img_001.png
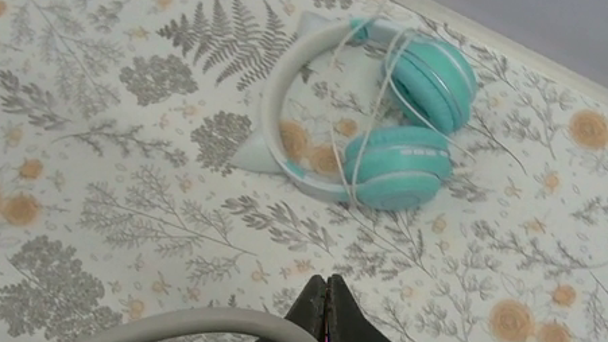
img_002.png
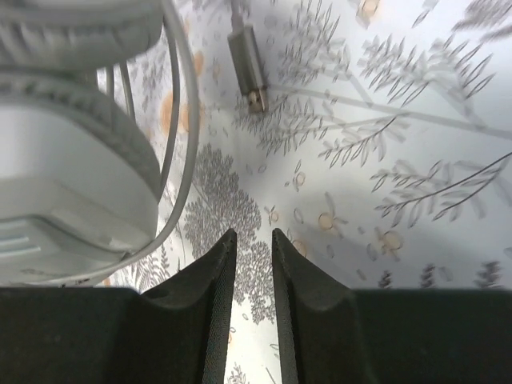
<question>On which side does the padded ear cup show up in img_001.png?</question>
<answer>right</answer>
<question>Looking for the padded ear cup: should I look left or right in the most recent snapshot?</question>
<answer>left</answer>
